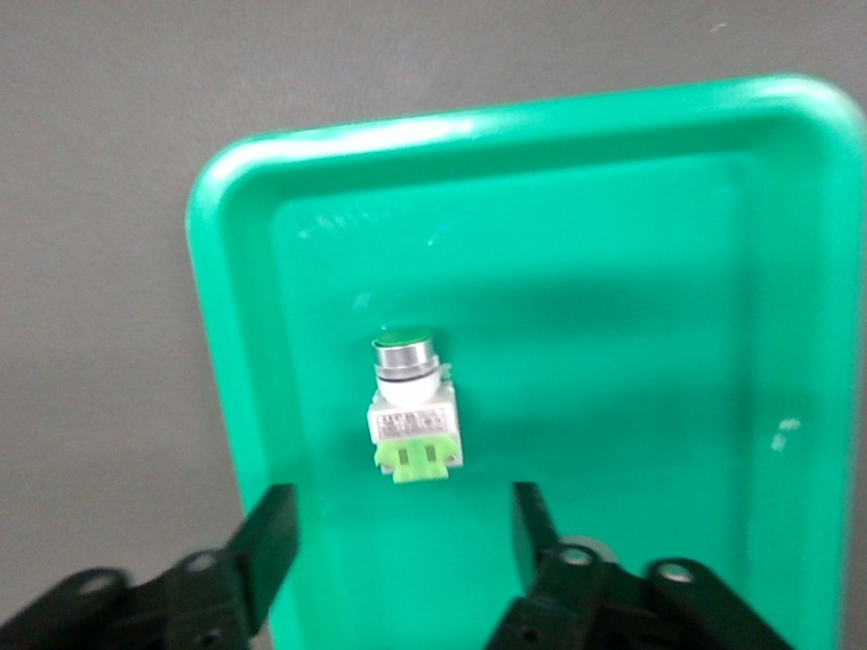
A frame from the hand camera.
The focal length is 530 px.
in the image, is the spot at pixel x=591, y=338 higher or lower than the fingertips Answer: Higher.
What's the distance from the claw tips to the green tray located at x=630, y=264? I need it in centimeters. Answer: Approximately 15.0 cm.
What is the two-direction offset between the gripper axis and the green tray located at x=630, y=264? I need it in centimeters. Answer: Right: 9.6 cm / up: 8.5 cm.
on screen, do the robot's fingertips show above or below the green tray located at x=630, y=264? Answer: Below.
